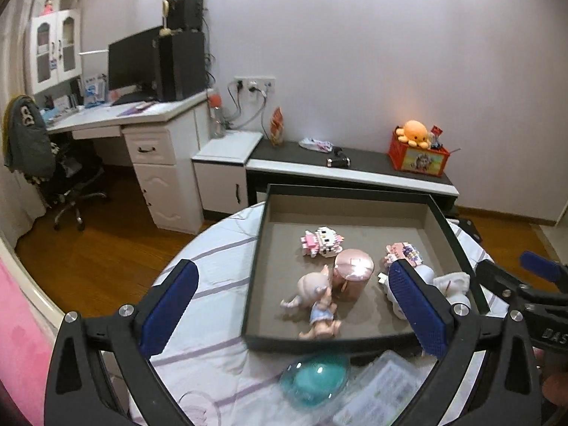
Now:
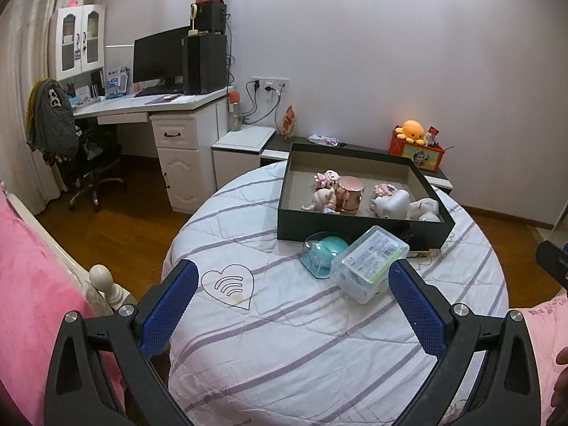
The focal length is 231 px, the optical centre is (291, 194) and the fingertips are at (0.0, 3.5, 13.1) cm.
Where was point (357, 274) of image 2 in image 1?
out of view
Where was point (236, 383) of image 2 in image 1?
out of view
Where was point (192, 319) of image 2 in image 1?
out of view
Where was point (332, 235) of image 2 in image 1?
[323, 356]
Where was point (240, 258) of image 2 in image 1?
[200, 383]
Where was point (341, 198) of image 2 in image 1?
[339, 283]
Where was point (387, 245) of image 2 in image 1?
[401, 385]
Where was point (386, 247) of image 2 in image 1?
[399, 389]
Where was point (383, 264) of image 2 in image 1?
[391, 415]
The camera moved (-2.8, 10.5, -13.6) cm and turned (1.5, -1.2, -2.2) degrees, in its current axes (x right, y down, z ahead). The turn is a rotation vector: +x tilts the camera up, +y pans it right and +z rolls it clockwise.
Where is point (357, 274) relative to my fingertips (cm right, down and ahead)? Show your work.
Match in image 1: out of view, so can't triangulate
Depth by eye ~ 22.9 cm
Right of the camera ~ 7.1 cm
Down from the camera ~ 8.6 cm
From the fingertips = (right, down, depth) - fingertips = (7.1, 8.6, 22.9) - (0.0, 3.5, 13.1) = (7.1, 5.1, 9.8) cm
Between the fingers? no
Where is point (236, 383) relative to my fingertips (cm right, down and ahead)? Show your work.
Match in image 1: out of view, so can't triangulate
Depth by eye ~ 16.1 cm
Right of the camera ~ -5.3 cm
Down from the camera ~ 18.2 cm
From the fingertips = (right, down, depth) - fingertips = (-5.3, 18.2, 16.1) - (0.0, 3.5, 13.1) = (-5.3, 14.7, 3.0) cm
Between the fingers? no
